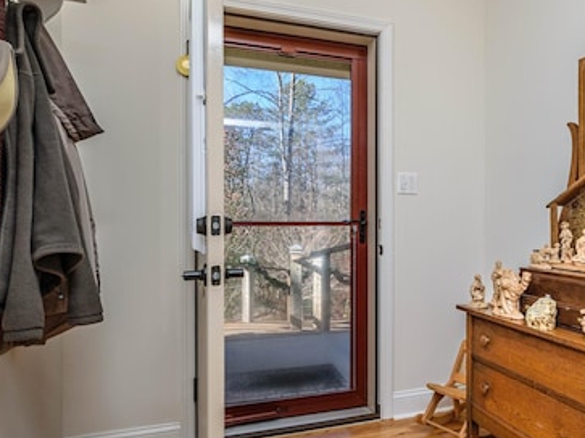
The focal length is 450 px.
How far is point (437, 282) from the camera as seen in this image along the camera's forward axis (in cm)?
231

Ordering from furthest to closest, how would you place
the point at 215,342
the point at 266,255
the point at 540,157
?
1. the point at 266,255
2. the point at 540,157
3. the point at 215,342

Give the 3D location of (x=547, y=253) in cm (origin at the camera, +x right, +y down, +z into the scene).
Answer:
(100, 14, 161)

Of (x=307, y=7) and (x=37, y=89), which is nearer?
(x=37, y=89)

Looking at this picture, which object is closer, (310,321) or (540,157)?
(540,157)

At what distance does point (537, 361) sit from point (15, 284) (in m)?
1.53

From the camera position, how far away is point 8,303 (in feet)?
3.86

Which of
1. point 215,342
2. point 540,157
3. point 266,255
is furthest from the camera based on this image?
point 266,255

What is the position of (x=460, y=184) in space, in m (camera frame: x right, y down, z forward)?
(0.93, -0.19, 2.34)

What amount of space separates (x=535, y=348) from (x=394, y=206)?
105 cm

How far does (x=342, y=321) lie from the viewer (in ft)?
8.01

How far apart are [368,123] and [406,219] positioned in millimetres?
582

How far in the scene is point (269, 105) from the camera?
7.78ft

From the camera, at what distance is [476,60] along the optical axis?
2374 millimetres

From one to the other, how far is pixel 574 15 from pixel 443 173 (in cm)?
93

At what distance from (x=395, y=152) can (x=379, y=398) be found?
1299mm

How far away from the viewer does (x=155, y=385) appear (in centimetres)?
207

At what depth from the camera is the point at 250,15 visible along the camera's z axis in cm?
220

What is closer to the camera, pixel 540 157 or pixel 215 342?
pixel 215 342

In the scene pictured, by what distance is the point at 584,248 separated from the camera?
144 cm

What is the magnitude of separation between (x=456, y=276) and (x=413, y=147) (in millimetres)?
745

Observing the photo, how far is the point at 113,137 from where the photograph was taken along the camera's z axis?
2028 millimetres

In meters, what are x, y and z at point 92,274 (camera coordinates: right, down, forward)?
(-0.54, 0.16, 1.37)
